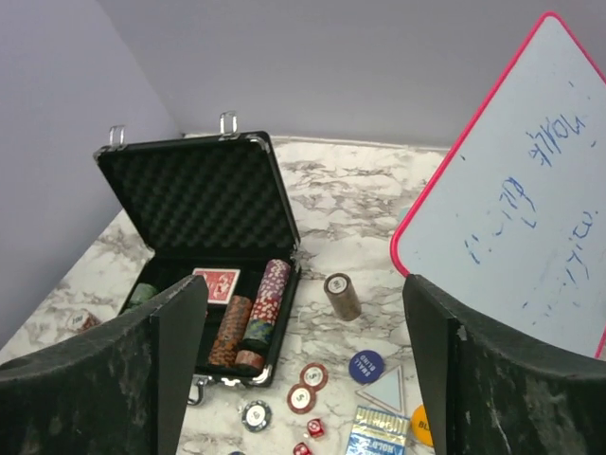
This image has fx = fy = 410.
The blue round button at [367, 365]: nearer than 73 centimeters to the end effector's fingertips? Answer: Yes
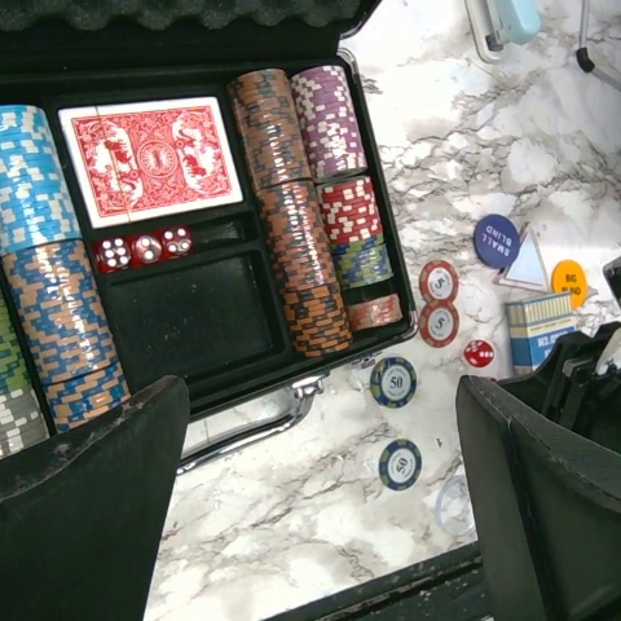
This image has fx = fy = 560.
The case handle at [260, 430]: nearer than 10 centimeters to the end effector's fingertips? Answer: No
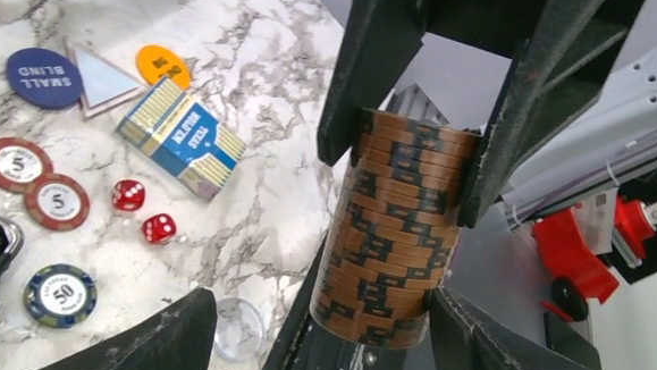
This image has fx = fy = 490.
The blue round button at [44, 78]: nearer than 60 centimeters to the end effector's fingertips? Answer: Yes
